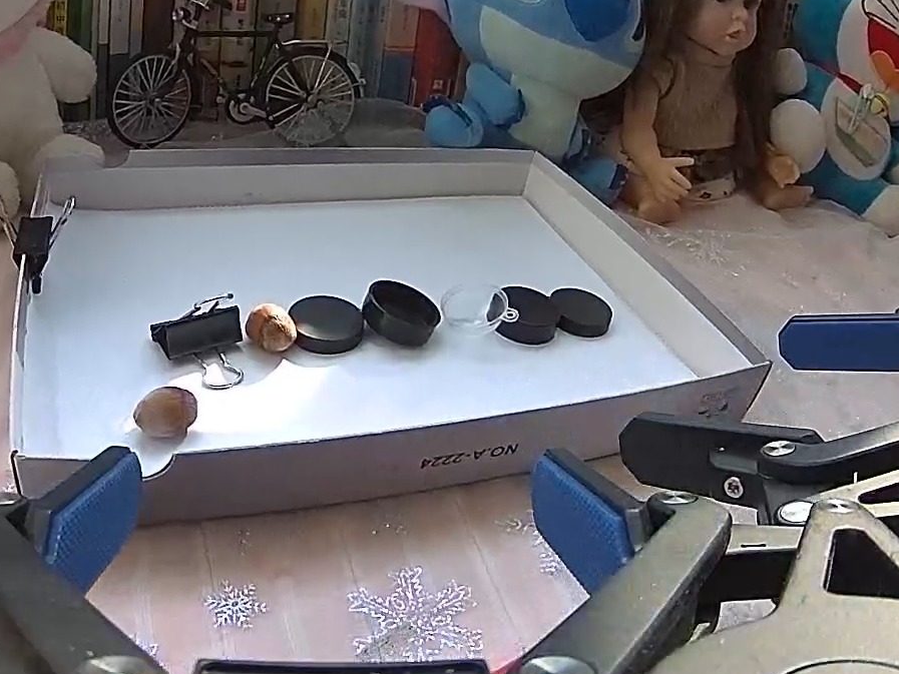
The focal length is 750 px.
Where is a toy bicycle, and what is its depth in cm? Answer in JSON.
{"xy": [237, 87], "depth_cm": 51.7}
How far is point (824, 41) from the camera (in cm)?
54.1
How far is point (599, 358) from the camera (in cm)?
33.9
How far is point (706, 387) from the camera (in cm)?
27.8
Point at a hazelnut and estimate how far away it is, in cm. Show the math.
Pixel: (163, 413)
Opposite edges: (149, 440), (181, 388)
Apparent span = √((181 − 149)² + (440 − 388)²) = 61 px
Physical span ≈ 2.2 cm
Distance = focal length × physical span ÷ apparent span = 750 × 2.2 ÷ 61 = 27.0 cm
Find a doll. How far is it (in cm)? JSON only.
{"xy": [707, 68], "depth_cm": 50.0}
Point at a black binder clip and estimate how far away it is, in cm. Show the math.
Pixel: (196, 337)
Opposite edges: (189, 312), (226, 388)
Apparent span = √((226 − 189)² + (388 − 312)²) = 85 px
Physical span ≈ 3.4 cm
Distance = focal length × physical span ÷ apparent span = 750 × 3.4 ÷ 85 = 30.0 cm
